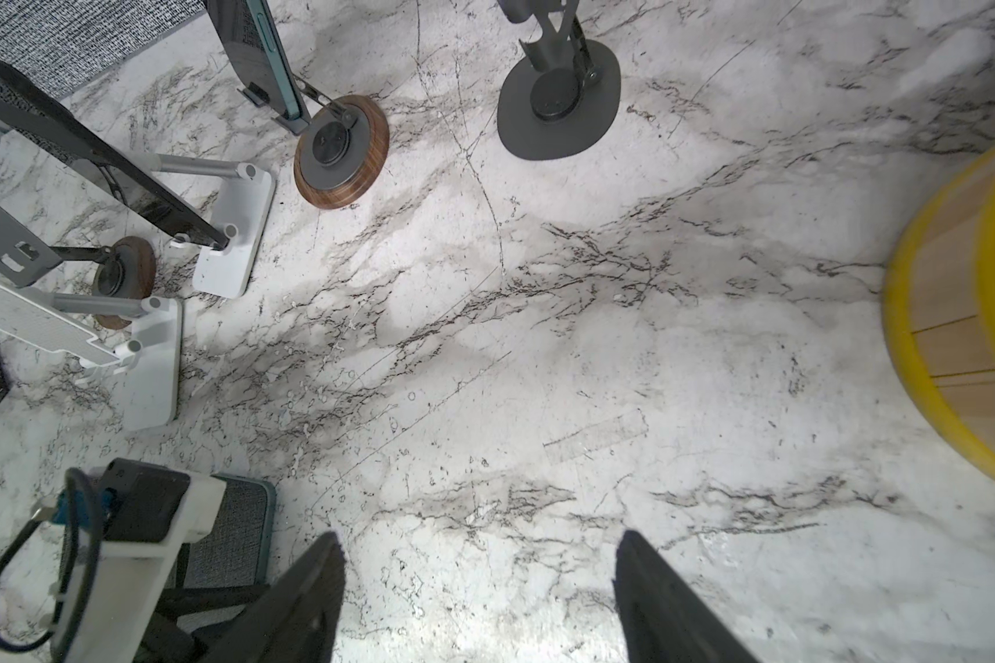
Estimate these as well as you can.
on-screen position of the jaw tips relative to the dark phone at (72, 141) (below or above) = Below
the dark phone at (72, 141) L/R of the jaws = Left
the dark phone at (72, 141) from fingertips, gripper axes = 24.0 cm left, then 7.9 cm up, then 20.0 cm forward
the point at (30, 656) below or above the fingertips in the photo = Below
